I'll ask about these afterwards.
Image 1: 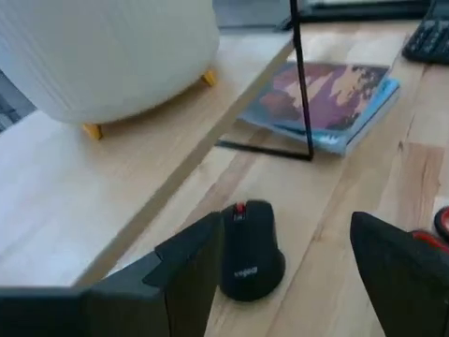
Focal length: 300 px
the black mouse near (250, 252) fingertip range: 6.0 in
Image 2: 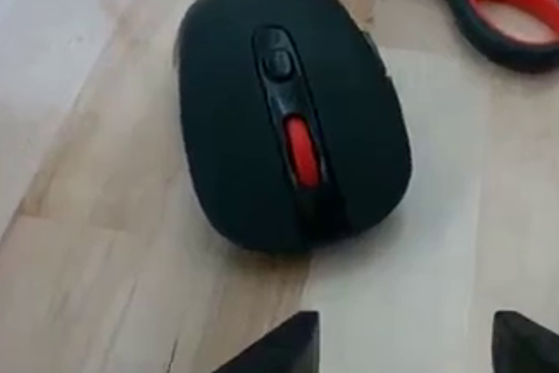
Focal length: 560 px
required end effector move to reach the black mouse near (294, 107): Left by 1.0 in, up by 1.5 in, forward by 2.0 in
